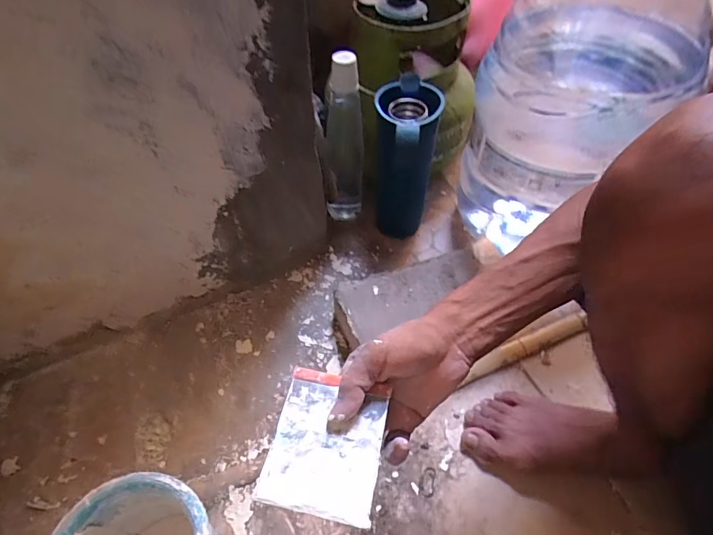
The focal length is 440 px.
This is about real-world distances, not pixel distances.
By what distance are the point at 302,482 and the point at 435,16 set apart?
660 mm

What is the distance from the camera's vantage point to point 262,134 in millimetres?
496

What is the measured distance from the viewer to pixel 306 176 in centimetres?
58.9

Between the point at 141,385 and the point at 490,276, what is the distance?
48.3 cm

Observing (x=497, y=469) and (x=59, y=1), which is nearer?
(x=59, y=1)

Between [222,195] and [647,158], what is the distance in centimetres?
44.1

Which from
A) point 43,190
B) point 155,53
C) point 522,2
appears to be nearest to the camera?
point 155,53

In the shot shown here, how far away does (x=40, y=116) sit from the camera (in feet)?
1.246

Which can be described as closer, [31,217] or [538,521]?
[31,217]

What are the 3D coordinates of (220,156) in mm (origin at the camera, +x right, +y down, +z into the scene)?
(-154, -125, 488)

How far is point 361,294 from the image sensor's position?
59.4 centimetres

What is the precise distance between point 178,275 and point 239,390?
0.585 ft

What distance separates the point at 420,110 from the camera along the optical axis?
603 mm

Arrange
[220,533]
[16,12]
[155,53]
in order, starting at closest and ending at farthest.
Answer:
[16,12]
[155,53]
[220,533]

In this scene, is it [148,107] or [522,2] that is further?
[522,2]

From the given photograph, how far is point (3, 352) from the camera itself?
55.2cm

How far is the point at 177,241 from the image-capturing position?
551 mm

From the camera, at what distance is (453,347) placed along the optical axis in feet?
1.154

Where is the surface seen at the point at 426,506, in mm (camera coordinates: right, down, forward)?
(79, 270, 499)

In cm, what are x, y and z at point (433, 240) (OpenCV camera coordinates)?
(12.7, -4.6, 73.7)

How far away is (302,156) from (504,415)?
40.7 cm

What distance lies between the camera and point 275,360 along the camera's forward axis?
1.971 ft

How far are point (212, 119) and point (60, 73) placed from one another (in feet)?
0.449
